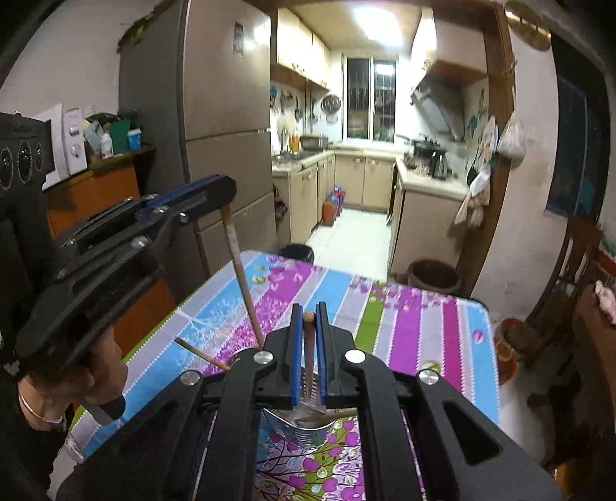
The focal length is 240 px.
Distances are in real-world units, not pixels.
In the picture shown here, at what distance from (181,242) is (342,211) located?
2.423 m

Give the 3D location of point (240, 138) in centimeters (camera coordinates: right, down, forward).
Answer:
(-30.5, -50.9, 91.6)

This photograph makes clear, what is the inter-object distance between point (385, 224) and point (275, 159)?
4.963ft

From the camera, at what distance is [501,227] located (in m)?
1.029

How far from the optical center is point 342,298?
0.578m

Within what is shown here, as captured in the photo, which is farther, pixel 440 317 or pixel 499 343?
pixel 499 343

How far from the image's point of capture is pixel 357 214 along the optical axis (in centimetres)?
301.2

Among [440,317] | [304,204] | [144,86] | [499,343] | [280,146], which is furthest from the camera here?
[280,146]

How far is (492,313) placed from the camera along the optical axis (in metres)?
1.316

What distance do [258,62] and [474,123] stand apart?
157.2 centimetres

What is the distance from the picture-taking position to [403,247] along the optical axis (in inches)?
64.71

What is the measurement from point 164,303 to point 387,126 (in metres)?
3.357

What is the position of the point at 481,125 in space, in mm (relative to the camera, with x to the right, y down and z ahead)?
(1222, -921, 1150)

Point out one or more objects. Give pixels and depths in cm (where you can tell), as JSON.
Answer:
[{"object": "thin stick", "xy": [200, 353]}, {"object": "desk", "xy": [424, 328], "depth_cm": 47.9}, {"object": "metal tin", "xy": [304, 432], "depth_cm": 20.5}]

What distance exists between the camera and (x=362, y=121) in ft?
9.691

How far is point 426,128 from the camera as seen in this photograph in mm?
2544

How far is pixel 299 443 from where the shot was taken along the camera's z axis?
0.838 ft
